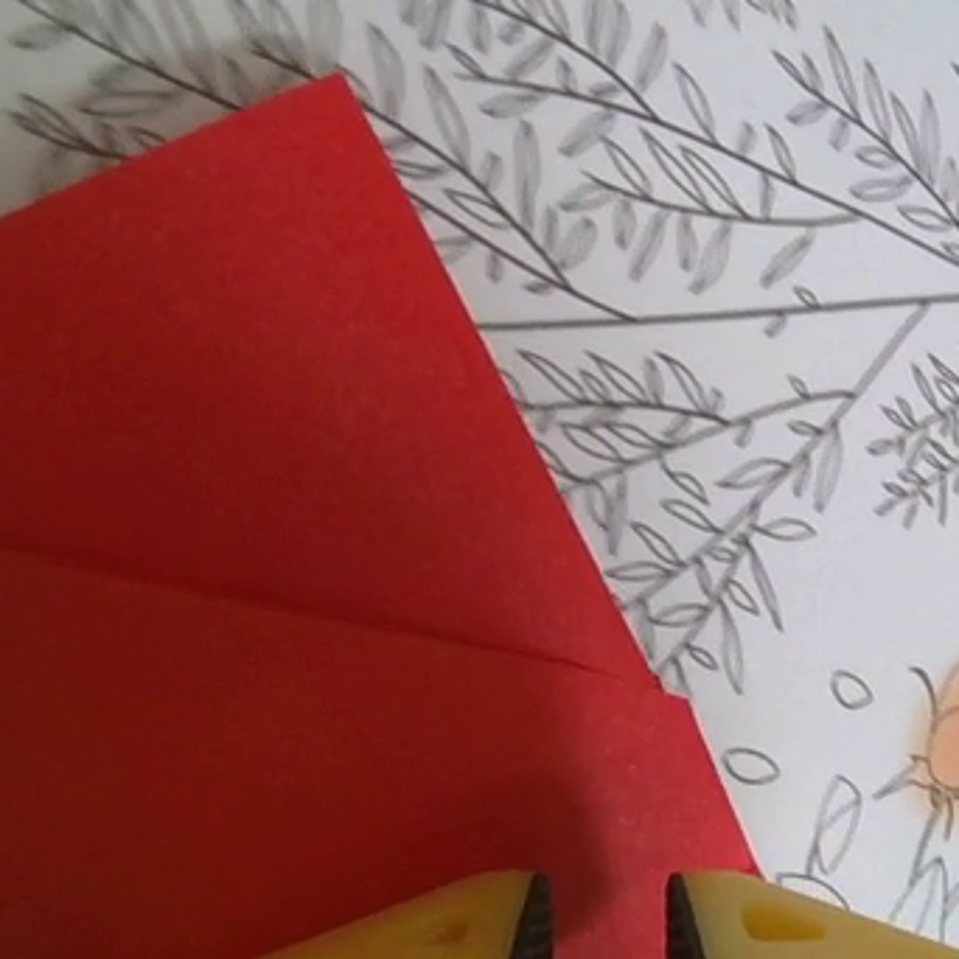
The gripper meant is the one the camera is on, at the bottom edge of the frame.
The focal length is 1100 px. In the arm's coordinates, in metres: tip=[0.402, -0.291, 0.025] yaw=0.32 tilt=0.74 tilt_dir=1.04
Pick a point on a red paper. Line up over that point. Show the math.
Red paper: at (79, 508)
Going straight down, the gripper lands at: (569, 896)
Gap right in the image ~ -0.040 m
Gap up in the image ~ 0.035 m
Image right, in the arm's axes = (cos(yaw), sin(yaw)) = (cos(0.32), sin(0.32)) = (0.949, 0.315)
Image up, in the arm's axes = (-sin(yaw), cos(yaw)) = (-0.315, 0.949)
Move = gap right * image right + gap up * image up = -0.040 * (0.949, 0.315) + 0.035 * (-0.315, 0.949) = (-0.049, 0.021) m
New position = tip + move = (0.402, -0.291) + (-0.049, 0.021) = (0.353, -0.270) m
Length of the move = sqrt((-0.049)**2 + 0.021**2) = 0.053 m
Lined up to begin with (within 0.02 m)? 0.053 >= 0.02, so no
